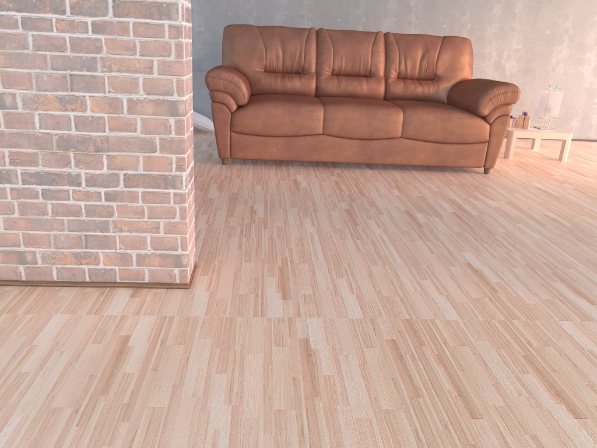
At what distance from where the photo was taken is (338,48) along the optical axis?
13.5 feet

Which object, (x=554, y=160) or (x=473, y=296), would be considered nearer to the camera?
(x=473, y=296)

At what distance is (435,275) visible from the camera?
2.06 metres

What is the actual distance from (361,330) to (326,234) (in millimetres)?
860

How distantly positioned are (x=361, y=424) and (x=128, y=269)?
39.1 inches

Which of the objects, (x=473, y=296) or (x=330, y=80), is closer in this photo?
(x=473, y=296)

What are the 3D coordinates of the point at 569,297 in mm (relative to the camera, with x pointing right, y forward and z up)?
(1016, 1935, -274)

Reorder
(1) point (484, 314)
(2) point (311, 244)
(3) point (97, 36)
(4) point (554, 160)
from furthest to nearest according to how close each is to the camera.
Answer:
(4) point (554, 160) > (2) point (311, 244) > (1) point (484, 314) > (3) point (97, 36)

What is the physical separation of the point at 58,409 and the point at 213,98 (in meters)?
2.60

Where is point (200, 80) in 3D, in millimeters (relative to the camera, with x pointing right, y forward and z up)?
(-933, 4941, 1368)

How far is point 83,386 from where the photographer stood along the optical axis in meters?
1.31

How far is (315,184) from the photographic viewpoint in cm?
330

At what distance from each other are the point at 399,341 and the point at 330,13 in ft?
13.6

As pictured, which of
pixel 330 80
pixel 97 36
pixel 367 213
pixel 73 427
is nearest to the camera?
pixel 73 427

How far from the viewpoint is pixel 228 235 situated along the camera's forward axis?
2.36 m

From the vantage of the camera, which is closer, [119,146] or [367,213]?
[119,146]

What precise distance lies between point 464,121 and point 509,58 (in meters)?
2.09

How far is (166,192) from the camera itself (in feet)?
5.65

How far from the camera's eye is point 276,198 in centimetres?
296

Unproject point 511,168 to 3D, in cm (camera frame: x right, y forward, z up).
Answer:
(166, 404, 43)

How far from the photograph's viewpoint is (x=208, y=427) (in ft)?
3.91

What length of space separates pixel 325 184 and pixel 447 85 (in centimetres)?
162

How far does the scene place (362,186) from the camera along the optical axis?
10.8 feet
